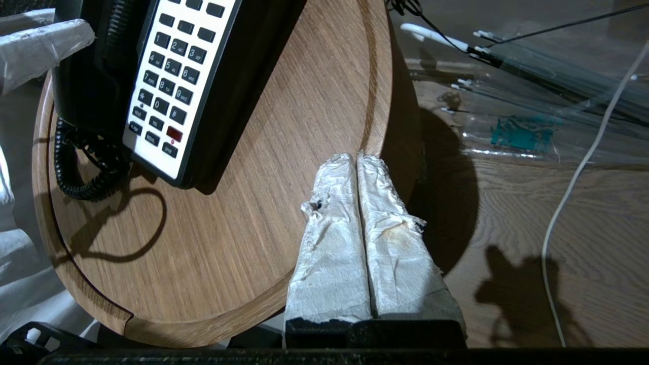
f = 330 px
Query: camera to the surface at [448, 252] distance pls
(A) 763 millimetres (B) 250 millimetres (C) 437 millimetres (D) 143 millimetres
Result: (A)
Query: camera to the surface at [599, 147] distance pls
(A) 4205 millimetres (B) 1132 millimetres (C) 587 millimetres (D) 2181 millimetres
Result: (C)
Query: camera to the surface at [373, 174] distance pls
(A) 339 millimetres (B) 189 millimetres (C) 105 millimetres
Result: (C)
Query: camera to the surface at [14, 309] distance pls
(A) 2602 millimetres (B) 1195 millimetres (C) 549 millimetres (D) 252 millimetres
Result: (C)
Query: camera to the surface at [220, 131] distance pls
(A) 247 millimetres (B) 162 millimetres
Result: (A)
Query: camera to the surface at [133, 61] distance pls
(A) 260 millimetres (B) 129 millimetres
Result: (A)
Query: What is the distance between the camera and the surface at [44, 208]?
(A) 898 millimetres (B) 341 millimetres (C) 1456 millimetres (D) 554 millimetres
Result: (B)
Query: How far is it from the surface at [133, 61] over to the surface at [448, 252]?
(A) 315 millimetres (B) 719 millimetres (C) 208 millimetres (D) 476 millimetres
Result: (B)
